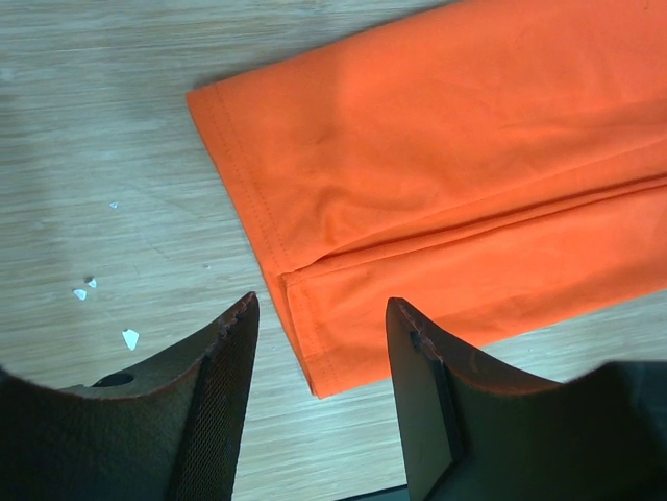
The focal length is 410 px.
Tell me if point (627, 292) is nearer to the camera than 20 centimetres.
A: Yes
B: No
B

Tell me if point (0, 118) is nearer to the camera than 8 centimetres.
A: Yes
B: No
B

Tell me if point (317, 18) is nearer to the camera than 8.3 centimetres.
A: No
B: Yes
A

